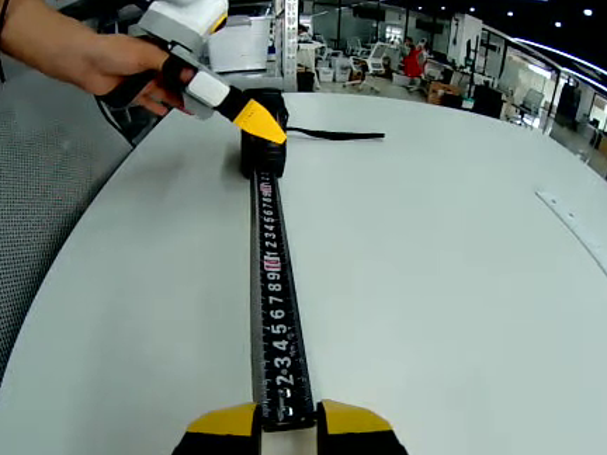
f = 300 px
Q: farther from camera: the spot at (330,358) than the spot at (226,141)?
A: No
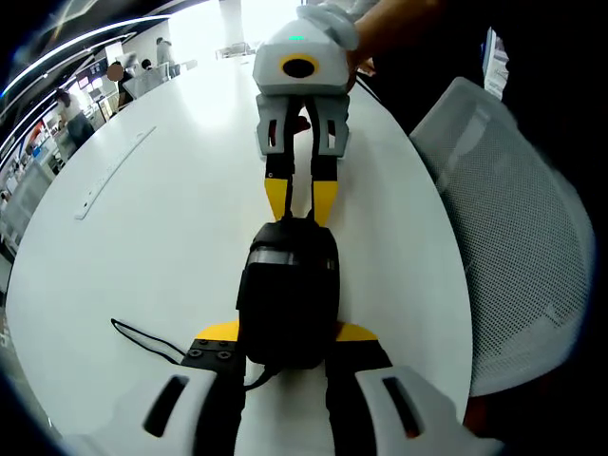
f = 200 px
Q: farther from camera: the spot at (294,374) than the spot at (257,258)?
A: Yes
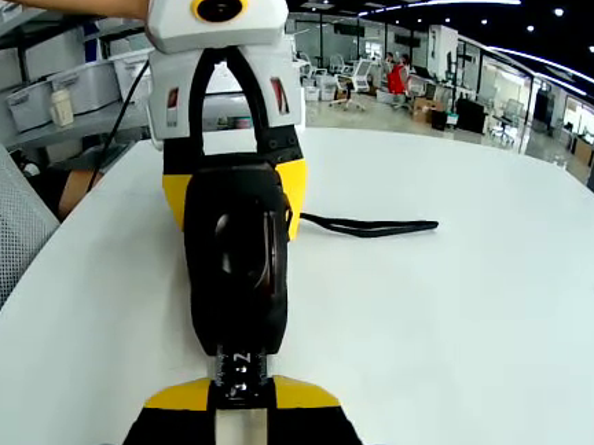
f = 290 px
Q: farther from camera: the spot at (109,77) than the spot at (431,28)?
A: No
